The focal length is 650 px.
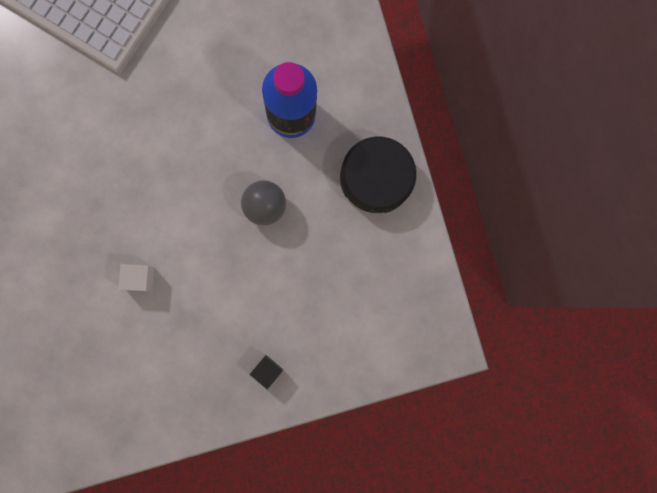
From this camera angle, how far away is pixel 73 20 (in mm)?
743

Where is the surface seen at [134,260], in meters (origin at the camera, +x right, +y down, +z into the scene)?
(-0.222, 0.016, 0.737)

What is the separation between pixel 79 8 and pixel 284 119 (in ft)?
0.934

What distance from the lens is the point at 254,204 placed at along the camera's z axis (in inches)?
27.53

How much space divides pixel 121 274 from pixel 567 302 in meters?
0.846

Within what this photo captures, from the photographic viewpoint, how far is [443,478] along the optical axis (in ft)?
4.986

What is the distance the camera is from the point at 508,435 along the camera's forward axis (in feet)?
5.035

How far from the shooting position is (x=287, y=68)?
2.087 feet

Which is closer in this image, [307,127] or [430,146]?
[307,127]

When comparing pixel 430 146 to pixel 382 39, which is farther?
pixel 430 146

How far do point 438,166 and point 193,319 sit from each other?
3.258 ft

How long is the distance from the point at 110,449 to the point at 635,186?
0.745 metres

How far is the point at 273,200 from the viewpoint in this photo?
701 millimetres

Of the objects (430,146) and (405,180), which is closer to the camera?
(405,180)

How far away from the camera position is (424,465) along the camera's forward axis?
152.1 centimetres

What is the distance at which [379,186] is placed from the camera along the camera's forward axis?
0.720m

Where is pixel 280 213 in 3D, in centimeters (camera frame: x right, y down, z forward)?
(-5.3, -3.7, 71.3)
